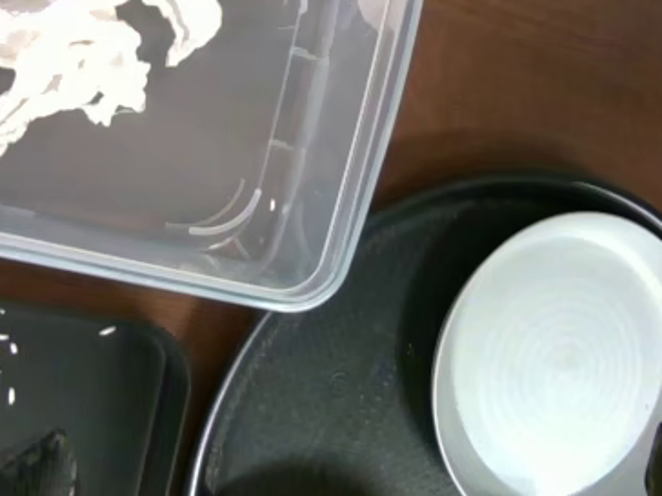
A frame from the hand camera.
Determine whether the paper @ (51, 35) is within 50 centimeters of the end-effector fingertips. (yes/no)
yes
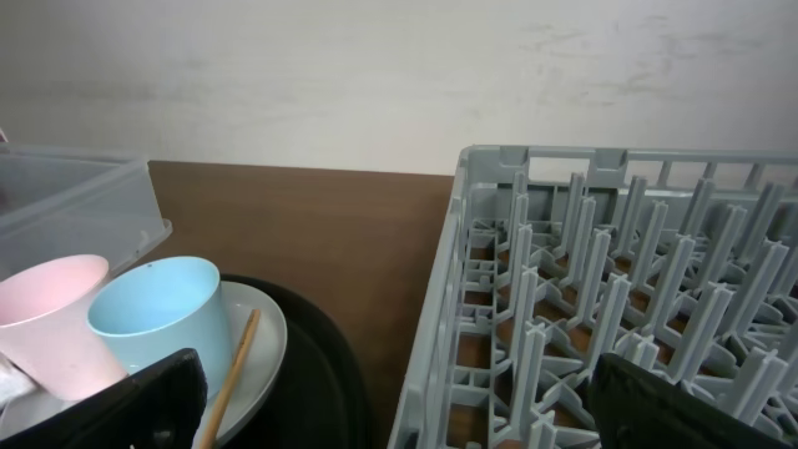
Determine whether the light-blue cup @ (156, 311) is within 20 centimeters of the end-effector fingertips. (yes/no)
no
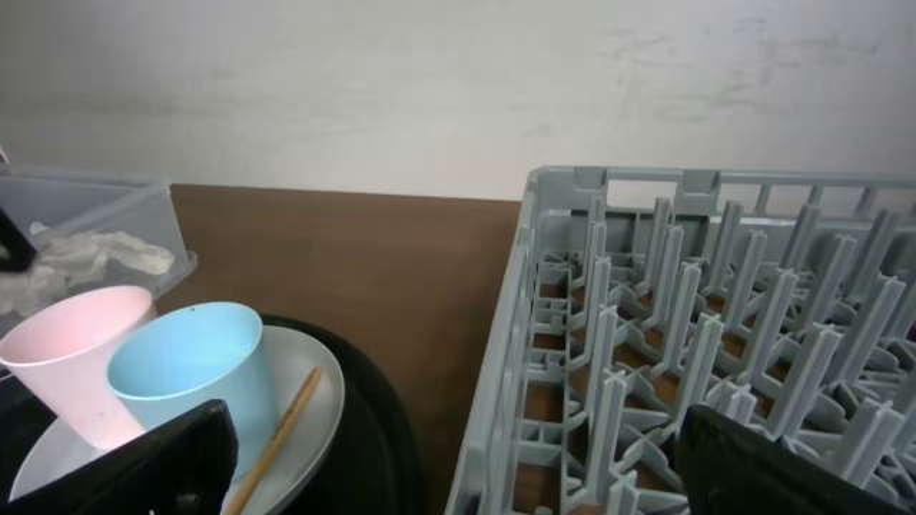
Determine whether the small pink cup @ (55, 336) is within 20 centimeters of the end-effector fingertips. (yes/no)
no
